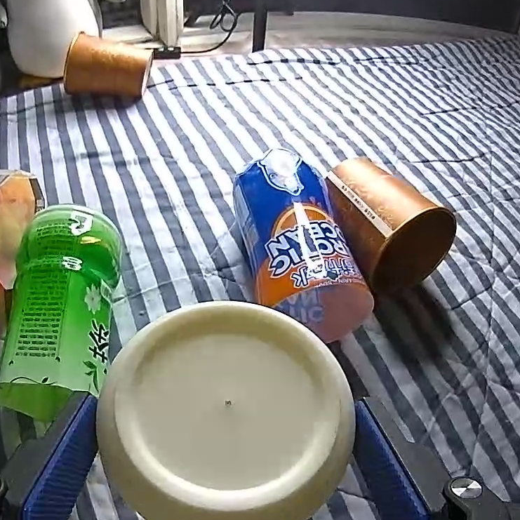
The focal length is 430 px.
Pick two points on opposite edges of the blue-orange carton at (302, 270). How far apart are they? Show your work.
Physical span ≈ 12.9 cm
Edge pixels: (257, 160), (332, 342)
Apparent span = √((332 − 257)² + (342 − 160)²) = 197 px
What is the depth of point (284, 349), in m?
0.12
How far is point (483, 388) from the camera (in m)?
0.25
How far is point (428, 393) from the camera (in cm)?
24.7
